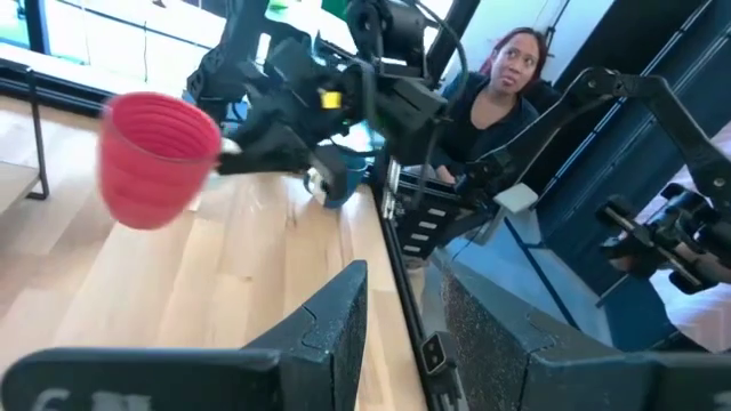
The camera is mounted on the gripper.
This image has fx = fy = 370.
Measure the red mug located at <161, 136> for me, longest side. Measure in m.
0.119 m
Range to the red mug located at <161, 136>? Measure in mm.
332 mm
